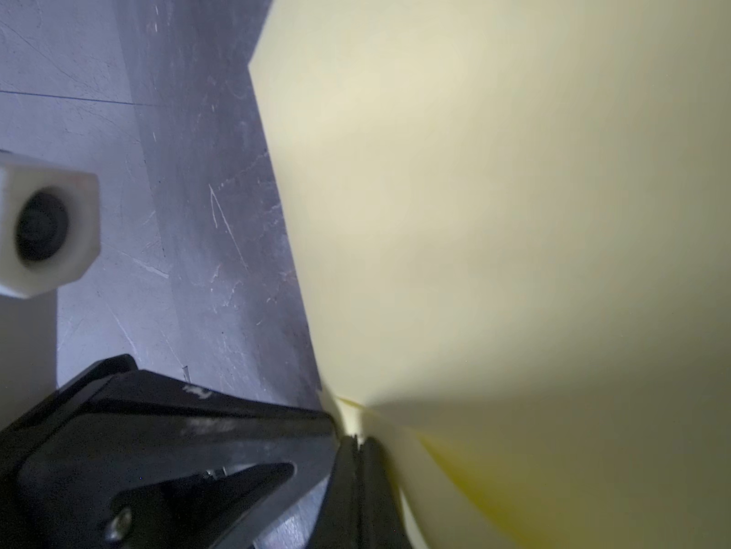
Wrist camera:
Input: Tell me by how much the spot at pixel column 425, row 532 is farther from the camera than the spot at pixel column 384, row 68. Measure in cm. Just the number.
Output: 2.1
Input: quick check: the spot at pixel column 96, row 85 or the spot at pixel column 88, row 508 closer to cam?
Output: spot at pixel column 88, row 508
Input: How far does the spot at pixel column 384, row 68 sit from the spot at pixel column 363, row 477, in cm? Just the number.
Output: 8.4
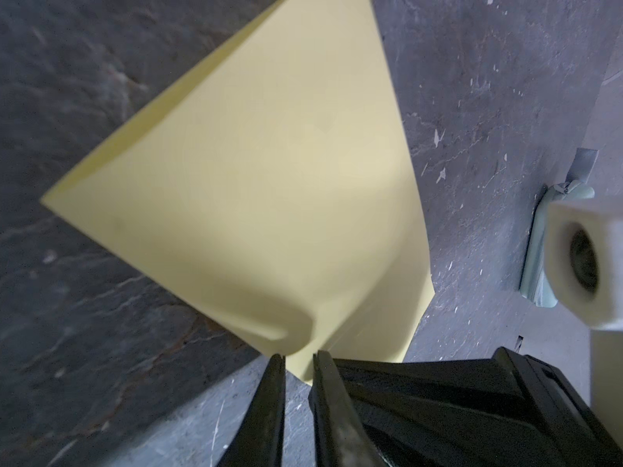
Input: Tell me by how much the spot at pixel column 461, row 148 is farther from the camera than the spot at pixel column 315, row 367. Measure in cm. Just the number.
Output: 7.6
Input: quick check: the spot at pixel column 604, row 94 or the spot at pixel column 90, row 312 closer to cam?
Output: spot at pixel column 90, row 312
Input: How far does the spot at pixel column 90, row 312 sit from the spot at pixel column 468, row 408, in cm? Just the number.
Output: 12.2
